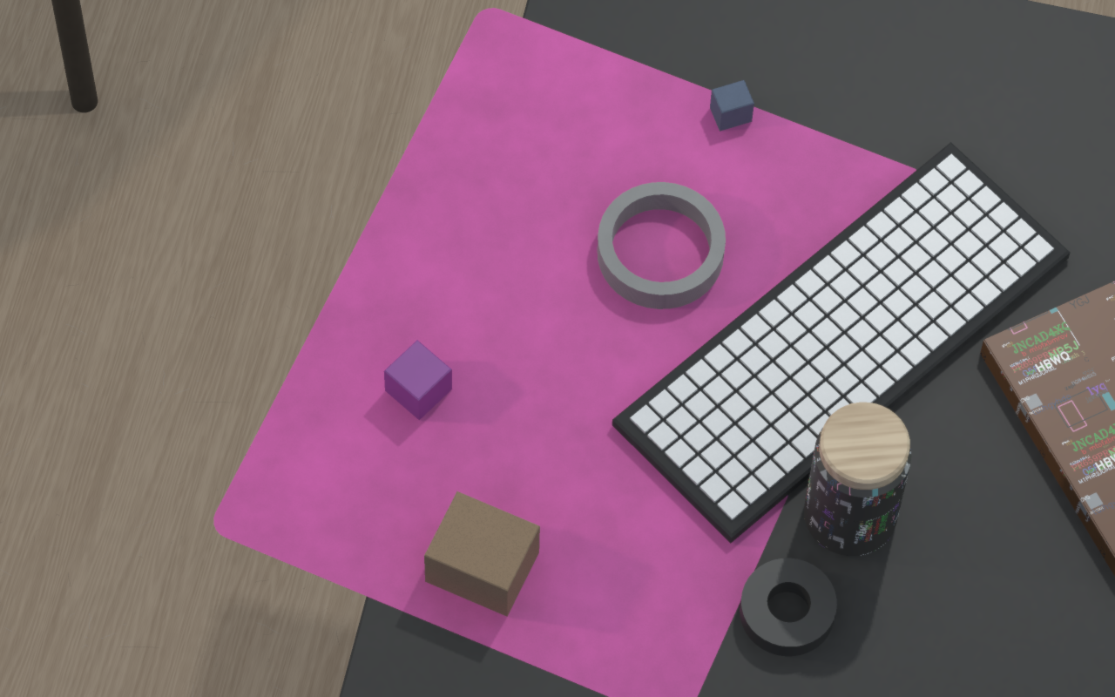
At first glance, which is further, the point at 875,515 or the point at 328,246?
the point at 328,246

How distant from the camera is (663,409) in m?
2.88

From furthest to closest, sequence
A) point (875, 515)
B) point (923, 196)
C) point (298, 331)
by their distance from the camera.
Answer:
point (298, 331)
point (923, 196)
point (875, 515)

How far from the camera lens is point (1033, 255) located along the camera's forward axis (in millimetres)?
2945

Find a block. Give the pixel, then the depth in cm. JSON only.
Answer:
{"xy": [732, 105], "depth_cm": 298.4}

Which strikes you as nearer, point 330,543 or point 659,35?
point 330,543

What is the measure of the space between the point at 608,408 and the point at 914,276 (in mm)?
256

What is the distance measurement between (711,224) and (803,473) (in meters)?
0.21

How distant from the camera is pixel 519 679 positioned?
280.2cm

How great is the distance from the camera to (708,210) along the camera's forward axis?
2950 mm

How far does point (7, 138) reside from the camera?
158.33 inches

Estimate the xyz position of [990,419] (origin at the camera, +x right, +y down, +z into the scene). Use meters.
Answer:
(0.327, 0.054, 2.901)

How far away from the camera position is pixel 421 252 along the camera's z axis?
2957 millimetres

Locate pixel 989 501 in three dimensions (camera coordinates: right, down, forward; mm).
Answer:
(322, 114, 2871)

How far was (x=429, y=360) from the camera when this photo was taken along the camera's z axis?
2876 mm

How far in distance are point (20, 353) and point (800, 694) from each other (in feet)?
4.42

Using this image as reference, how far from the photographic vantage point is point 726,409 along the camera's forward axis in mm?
2883

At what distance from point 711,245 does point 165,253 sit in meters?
1.15
